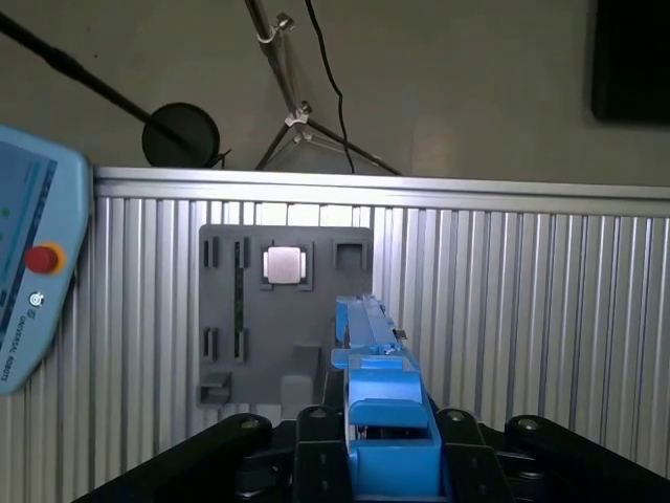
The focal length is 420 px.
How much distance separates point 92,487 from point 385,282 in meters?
0.44

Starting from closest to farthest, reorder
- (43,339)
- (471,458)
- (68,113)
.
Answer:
1. (471,458)
2. (43,339)
3. (68,113)

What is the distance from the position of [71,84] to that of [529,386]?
1.50 m

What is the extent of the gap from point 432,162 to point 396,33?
426 mm

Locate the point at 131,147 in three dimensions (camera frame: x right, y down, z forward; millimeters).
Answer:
(-638, -346, 1293)

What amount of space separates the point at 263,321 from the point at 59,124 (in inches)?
48.25

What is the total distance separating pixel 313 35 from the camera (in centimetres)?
128.8

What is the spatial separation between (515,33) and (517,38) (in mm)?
18

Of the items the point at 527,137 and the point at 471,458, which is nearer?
the point at 471,458

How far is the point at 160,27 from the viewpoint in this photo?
1.28 meters

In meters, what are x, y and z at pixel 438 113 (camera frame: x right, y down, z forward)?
(0.326, -0.453, 1.302)

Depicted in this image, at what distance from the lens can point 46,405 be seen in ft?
1.64

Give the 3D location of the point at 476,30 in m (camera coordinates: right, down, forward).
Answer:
(0.451, -0.718, 1.303)

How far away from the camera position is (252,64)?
1.28 m

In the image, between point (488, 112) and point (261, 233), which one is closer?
point (261, 233)

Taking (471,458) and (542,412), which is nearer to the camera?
(471,458)

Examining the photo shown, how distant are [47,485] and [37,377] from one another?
0.443ft

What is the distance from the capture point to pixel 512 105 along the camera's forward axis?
4.280ft

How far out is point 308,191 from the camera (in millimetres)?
497

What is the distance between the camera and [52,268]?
0.45 metres

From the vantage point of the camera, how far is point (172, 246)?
1.631 feet

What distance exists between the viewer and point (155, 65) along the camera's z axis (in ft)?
4.19

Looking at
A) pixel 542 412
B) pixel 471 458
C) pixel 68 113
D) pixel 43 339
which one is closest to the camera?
pixel 471 458
